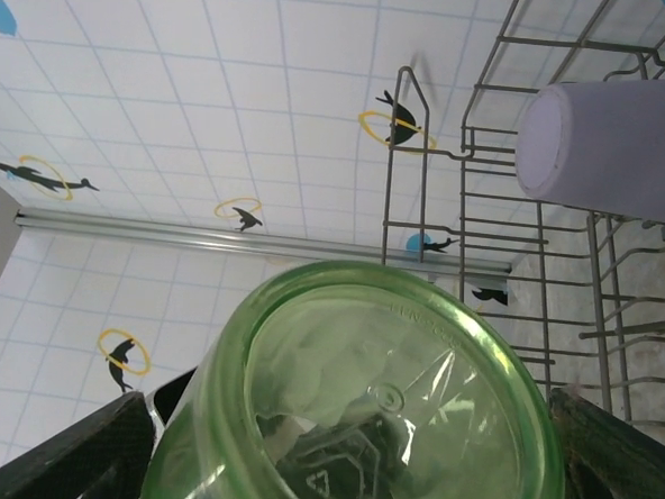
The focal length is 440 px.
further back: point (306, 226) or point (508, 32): point (306, 226)
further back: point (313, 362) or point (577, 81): point (577, 81)
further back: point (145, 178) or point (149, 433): point (145, 178)
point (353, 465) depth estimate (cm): 8.0
